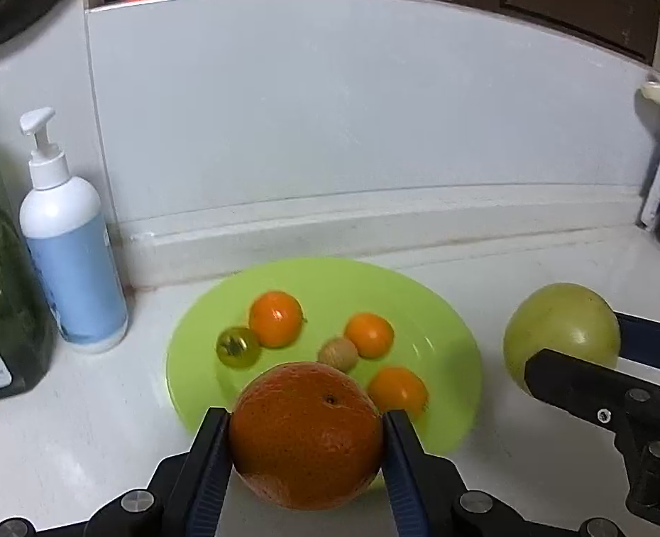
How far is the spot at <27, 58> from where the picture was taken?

243 mm

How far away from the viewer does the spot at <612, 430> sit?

108 mm

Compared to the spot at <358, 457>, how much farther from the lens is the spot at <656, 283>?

349 mm

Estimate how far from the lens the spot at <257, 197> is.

385 mm

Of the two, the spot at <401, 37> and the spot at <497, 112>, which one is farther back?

the spot at <497, 112>

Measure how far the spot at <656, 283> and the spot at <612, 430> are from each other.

476 mm

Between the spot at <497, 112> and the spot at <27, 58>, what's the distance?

435 mm

